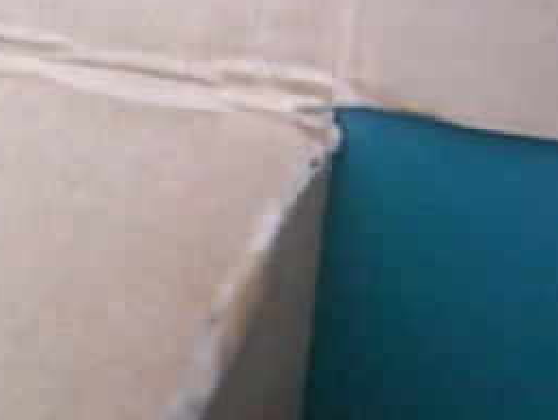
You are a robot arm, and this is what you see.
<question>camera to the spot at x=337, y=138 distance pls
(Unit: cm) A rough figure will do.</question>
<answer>13 cm</answer>
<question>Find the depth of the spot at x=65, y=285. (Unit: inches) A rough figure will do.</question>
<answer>6 in</answer>
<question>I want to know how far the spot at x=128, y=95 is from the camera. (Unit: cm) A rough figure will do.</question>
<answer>14 cm</answer>
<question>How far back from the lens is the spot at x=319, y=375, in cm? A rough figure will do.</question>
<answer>14 cm</answer>
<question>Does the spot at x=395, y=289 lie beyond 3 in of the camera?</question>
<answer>yes</answer>
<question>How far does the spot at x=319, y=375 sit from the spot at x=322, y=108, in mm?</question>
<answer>36 mm</answer>
